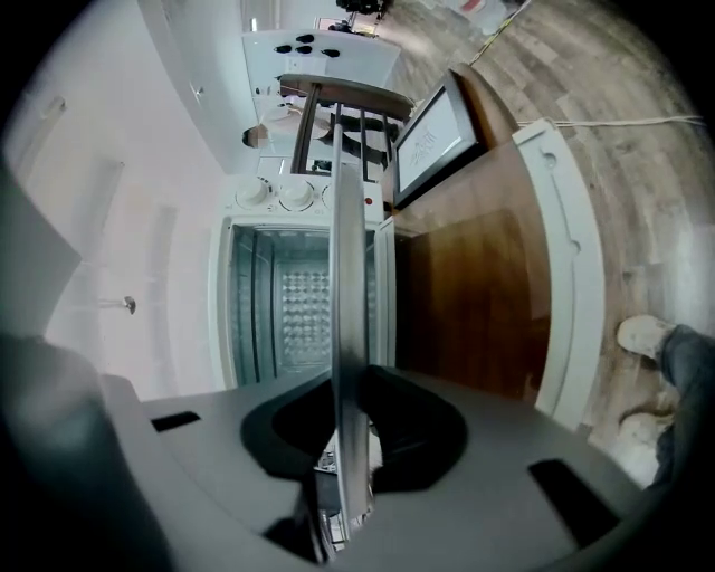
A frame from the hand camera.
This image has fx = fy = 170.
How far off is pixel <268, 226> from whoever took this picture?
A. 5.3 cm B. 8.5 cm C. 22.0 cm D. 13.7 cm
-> C.
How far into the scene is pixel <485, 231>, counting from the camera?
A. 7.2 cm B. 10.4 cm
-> B.
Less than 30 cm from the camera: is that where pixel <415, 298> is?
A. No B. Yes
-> B.
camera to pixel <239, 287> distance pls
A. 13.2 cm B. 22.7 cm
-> B.
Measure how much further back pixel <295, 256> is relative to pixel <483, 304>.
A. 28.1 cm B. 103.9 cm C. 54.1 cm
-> A.
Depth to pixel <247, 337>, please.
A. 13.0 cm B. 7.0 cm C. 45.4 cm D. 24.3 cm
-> D.
